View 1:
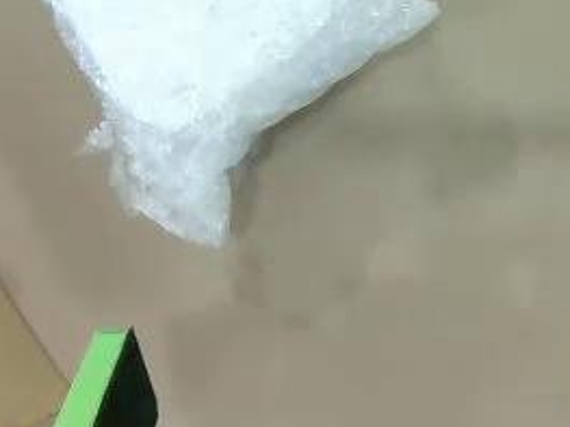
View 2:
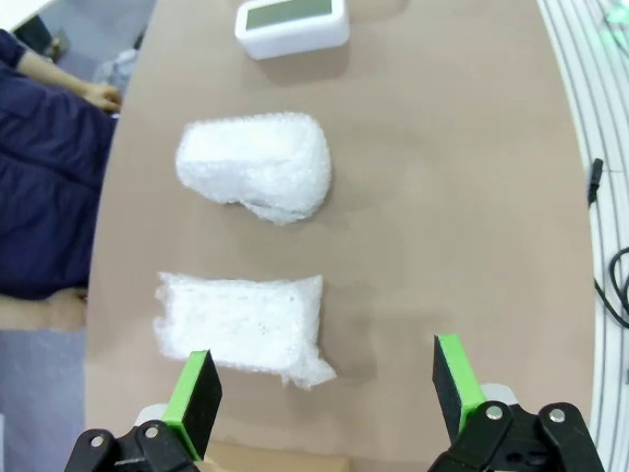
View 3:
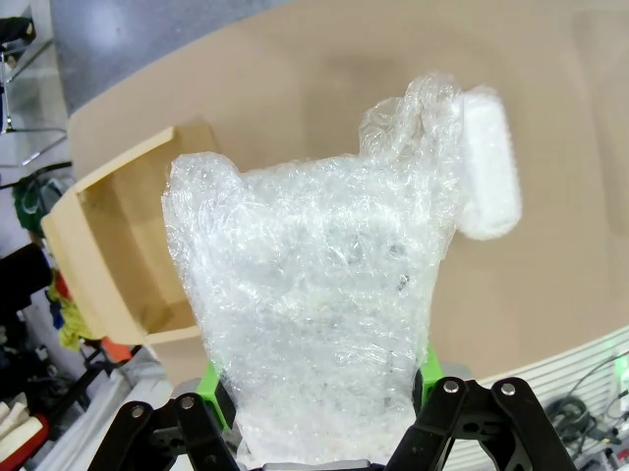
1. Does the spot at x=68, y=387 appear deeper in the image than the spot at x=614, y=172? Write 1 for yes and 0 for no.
1
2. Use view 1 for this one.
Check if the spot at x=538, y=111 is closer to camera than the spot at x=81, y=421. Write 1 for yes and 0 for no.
0
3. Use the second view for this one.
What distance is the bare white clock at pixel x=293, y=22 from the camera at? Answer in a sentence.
It's about 423 millimeters away.
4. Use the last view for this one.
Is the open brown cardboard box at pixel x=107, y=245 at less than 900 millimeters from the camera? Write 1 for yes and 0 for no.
1
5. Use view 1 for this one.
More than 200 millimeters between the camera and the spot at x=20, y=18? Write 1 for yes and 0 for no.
1
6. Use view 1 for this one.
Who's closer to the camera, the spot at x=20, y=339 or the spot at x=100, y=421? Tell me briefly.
The spot at x=100, y=421, I think.
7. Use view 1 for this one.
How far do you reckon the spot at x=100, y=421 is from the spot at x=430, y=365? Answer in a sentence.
I'd say 147 millimeters.
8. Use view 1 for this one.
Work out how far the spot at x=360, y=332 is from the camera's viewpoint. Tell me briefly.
About 251 millimeters.
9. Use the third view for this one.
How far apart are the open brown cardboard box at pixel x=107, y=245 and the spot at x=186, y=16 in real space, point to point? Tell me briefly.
Straight line: 1253 millimeters.
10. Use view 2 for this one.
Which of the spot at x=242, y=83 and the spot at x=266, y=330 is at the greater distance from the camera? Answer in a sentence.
I'd go with the spot at x=242, y=83.
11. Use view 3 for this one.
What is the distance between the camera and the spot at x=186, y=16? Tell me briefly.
About 1213 millimeters.
